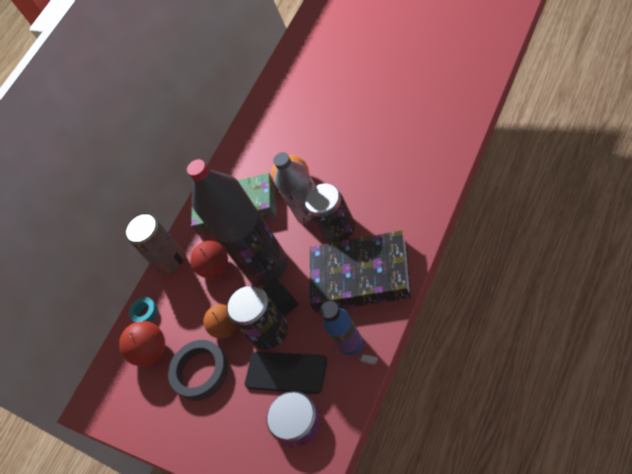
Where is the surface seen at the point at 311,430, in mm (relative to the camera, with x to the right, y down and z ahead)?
(-7, 308, 1234)

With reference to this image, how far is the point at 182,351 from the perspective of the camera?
1.395 meters

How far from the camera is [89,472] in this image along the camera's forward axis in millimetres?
2147

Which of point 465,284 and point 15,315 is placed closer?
point 15,315

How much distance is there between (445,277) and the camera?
2.125 meters

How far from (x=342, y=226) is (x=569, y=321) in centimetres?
83.7

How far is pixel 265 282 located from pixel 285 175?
20.7 cm

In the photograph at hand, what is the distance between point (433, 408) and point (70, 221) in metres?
0.981

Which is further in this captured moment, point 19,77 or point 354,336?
point 19,77

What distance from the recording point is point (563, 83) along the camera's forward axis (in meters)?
2.357

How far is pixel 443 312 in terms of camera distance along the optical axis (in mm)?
2072

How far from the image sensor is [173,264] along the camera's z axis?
1.512 metres

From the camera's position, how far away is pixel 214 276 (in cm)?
146.2

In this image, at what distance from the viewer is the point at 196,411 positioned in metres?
1.348

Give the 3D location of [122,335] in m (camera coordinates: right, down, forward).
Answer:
(-0.348, 0.177, 1.397)

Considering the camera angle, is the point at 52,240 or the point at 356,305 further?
the point at 52,240

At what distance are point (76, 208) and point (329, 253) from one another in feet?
1.994
